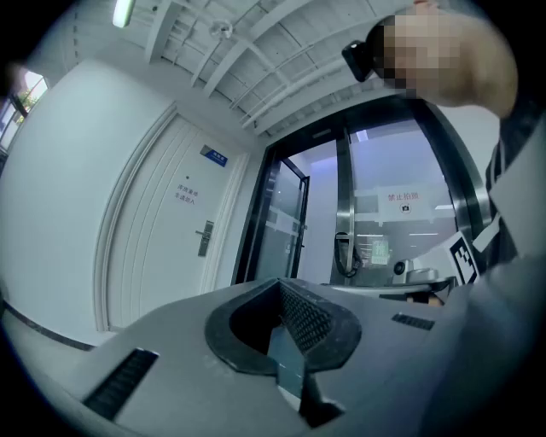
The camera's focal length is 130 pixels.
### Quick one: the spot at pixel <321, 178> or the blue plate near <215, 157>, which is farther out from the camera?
the spot at pixel <321, 178>

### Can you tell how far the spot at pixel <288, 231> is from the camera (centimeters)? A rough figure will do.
about 168 centimeters

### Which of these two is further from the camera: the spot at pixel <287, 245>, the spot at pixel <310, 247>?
the spot at pixel <310, 247>

